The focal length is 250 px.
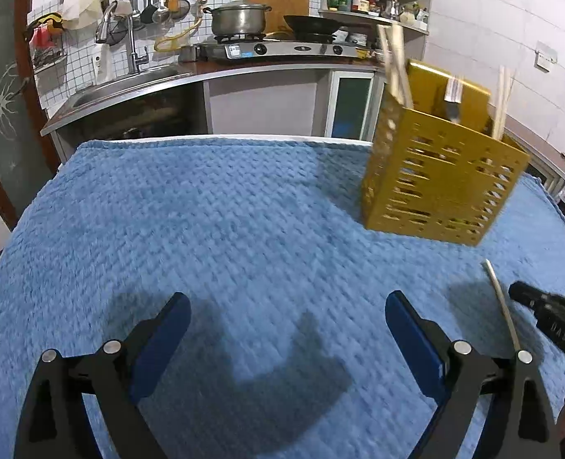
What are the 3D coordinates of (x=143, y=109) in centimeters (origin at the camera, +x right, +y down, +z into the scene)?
(-51.7, -44.0, 76.8)

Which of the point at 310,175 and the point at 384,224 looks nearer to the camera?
the point at 384,224

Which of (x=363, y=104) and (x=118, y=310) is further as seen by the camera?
(x=363, y=104)

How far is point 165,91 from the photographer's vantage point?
30.79 inches

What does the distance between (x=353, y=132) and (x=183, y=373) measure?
1462 mm

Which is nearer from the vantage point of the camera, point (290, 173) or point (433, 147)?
point (433, 147)

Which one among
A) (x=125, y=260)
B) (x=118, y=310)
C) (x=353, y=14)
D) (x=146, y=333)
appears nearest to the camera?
(x=146, y=333)

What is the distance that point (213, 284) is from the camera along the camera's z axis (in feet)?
0.65

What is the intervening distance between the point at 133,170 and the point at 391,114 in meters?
0.32

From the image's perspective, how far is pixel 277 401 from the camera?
13.8cm

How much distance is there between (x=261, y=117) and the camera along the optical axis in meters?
1.05

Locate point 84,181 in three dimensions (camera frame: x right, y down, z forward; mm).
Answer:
(-289, -68, 284)

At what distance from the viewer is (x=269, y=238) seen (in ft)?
0.77

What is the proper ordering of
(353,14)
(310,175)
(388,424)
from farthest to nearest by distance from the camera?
(353,14) > (310,175) > (388,424)

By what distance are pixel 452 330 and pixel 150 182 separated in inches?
14.36

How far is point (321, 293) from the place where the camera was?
0.20m

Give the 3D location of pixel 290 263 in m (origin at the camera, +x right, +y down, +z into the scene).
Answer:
(0.007, 0.029, 0.217)

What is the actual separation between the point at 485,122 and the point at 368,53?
1552 mm

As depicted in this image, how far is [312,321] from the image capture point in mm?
181

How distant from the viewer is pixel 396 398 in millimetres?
137

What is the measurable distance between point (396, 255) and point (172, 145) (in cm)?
34.4

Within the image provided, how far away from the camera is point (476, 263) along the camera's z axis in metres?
0.22
